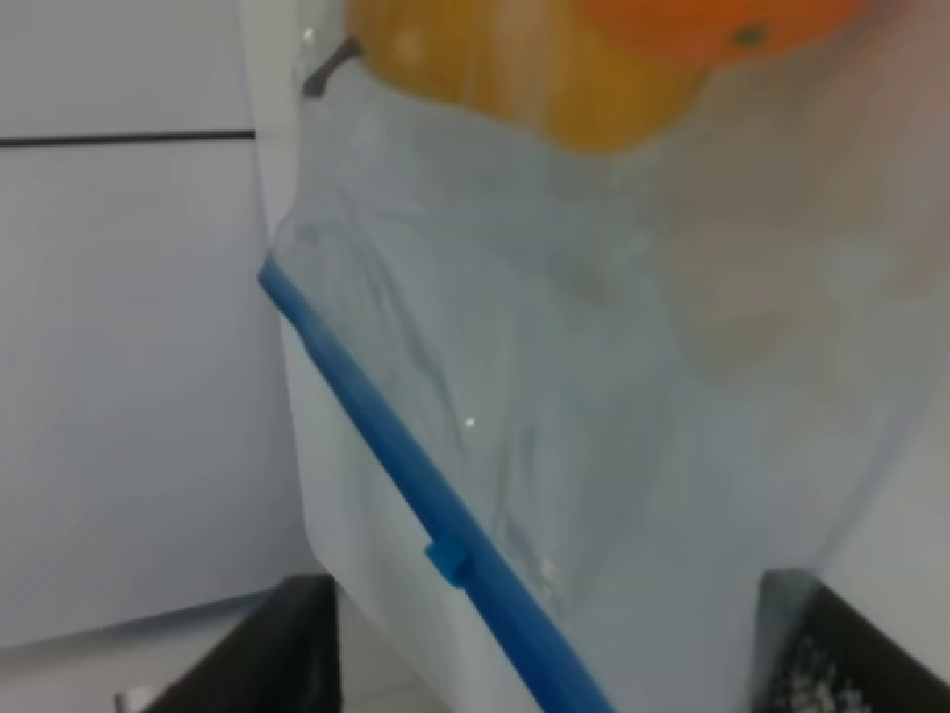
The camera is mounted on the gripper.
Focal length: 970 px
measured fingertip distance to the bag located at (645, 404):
6.6 inches
